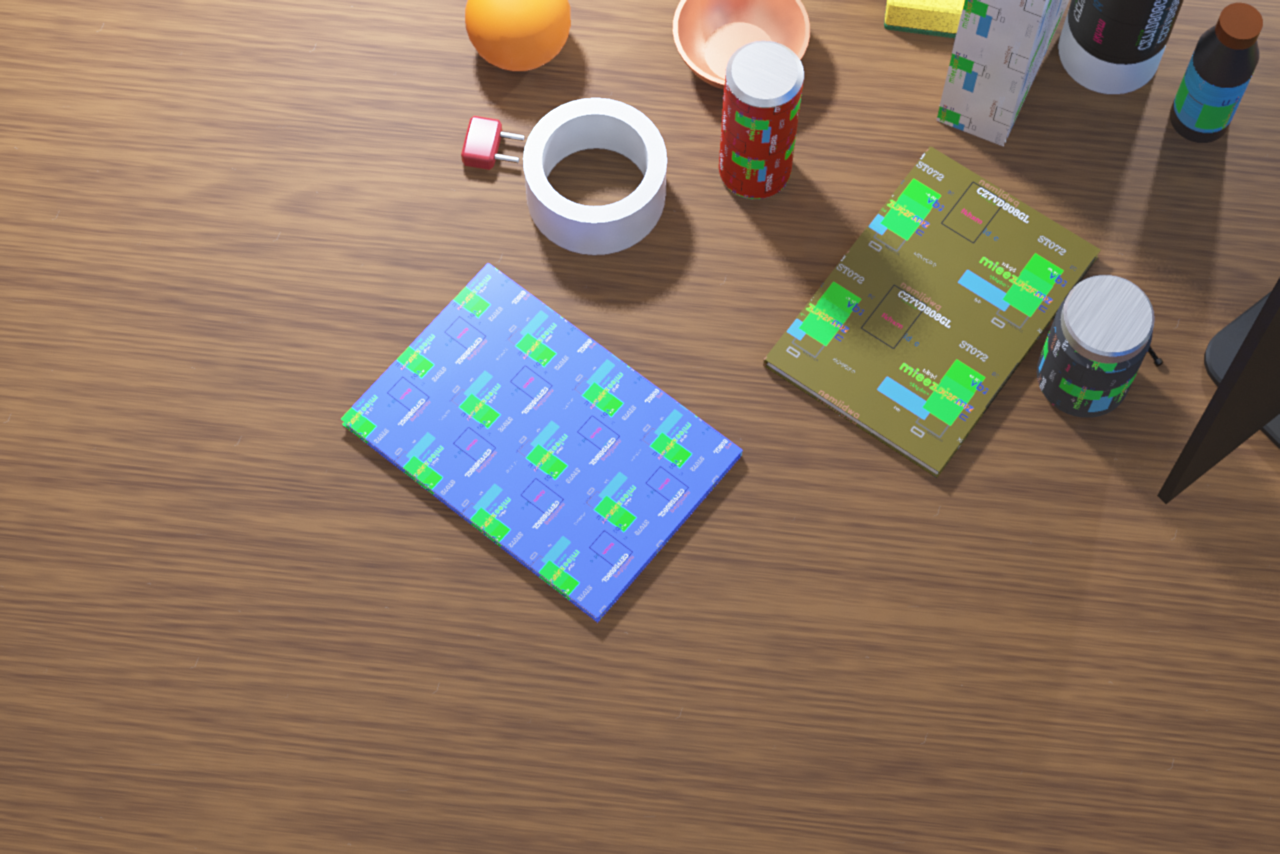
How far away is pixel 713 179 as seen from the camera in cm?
168.2

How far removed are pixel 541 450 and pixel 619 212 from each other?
6.99 inches

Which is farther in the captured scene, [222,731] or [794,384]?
[794,384]

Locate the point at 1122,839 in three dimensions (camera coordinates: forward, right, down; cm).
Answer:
(148.7, 31.1, 26.6)

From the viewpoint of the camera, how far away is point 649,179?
1.626m

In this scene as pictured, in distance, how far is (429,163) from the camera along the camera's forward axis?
1.686m

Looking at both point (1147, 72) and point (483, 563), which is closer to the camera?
point (483, 563)

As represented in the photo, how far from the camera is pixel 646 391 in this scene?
1602 mm

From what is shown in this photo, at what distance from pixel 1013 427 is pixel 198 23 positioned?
2.220ft

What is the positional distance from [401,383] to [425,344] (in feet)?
0.111

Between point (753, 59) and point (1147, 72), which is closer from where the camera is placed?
point (753, 59)

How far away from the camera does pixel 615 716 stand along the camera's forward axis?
1518 millimetres

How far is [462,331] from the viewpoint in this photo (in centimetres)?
162.0

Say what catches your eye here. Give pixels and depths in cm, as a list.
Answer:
- jar (1095, 346): 151.7 cm

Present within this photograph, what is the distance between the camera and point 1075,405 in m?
1.586

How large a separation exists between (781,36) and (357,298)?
374 mm

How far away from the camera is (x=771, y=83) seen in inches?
61.35

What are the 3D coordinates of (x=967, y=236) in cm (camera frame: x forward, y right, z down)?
(165.1, 23.4, -13.6)
